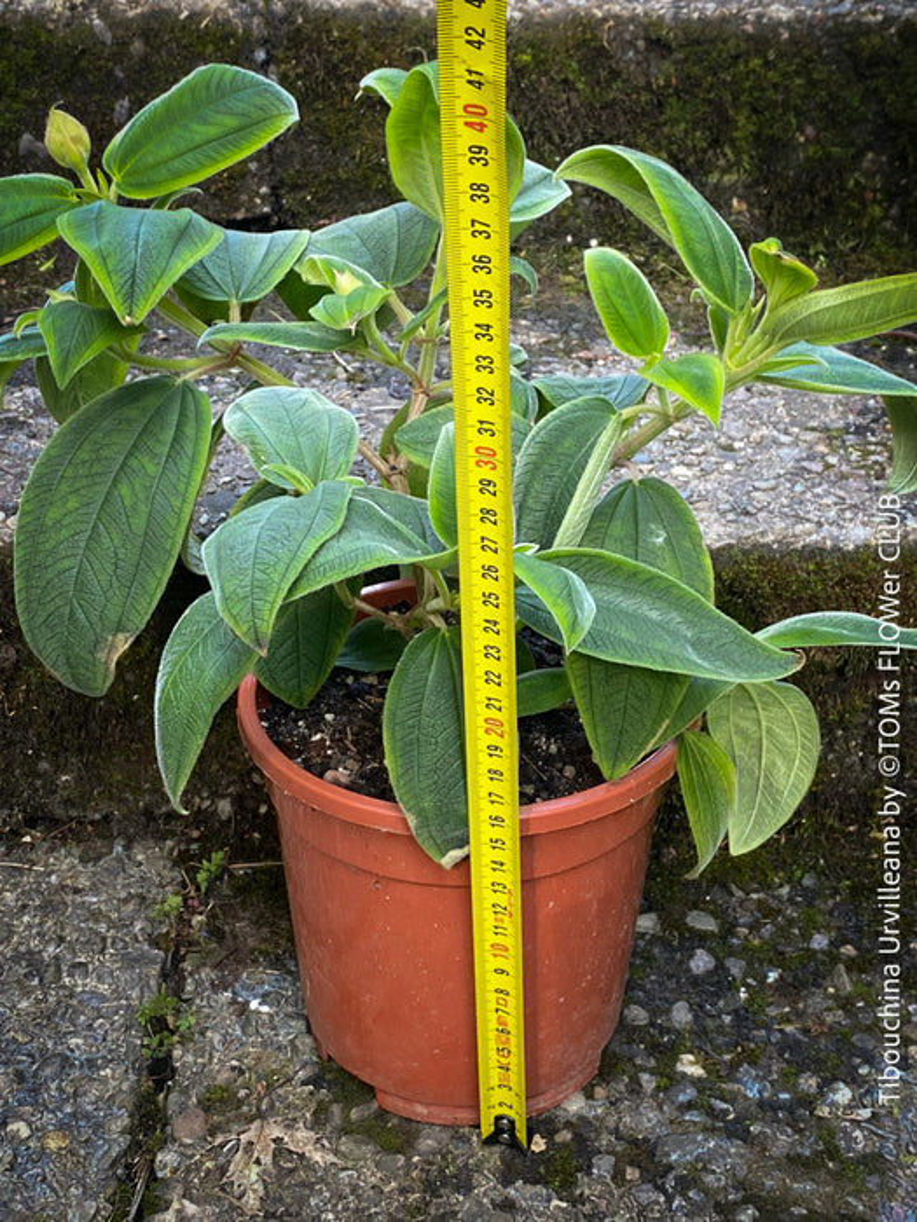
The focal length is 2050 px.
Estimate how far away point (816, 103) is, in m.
1.30
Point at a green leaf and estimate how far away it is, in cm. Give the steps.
Location: (107, 524)
Edges: (55, 671), (159, 377)
Apparent size = √((159 - 55)² + (671 - 377)²) = 312 px
Real size ≈ 13.3 cm
Depth = focal length · real size / apparent size = 2050 · 13.3 / 312 = 87.4 cm
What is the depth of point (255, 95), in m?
0.85
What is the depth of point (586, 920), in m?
0.93
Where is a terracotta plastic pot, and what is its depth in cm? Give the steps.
Location: (423, 929)
Edges: (287, 877), (622, 981)
Apparent size = √((622 - 287)² + (981 - 877)²) = 351 px
Real size ≈ 15.9 cm
Depth = focal length · real size / apparent size = 2050 · 15.9 / 351 = 92.9 cm
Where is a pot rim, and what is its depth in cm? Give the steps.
Location: (395, 814)
Edges: (252, 758), (664, 782)
Apparent size = √((664 - 252)² + (782 - 758)²) = 413 px
Real size ≈ 17.9 cm
Depth = focal length · real size / apparent size = 2050 · 17.9 / 413 = 88.8 cm
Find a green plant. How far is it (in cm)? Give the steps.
Location: (165, 1023)
Edges: (154, 1057), (172, 994)
Apparent size = √((172 - 154)² + (1057 - 994)²) = 66 px
Real size ≈ 3.3 cm
Depth = focal length · real size / apparent size = 2050 · 3.3 / 66 = 102.5 cm
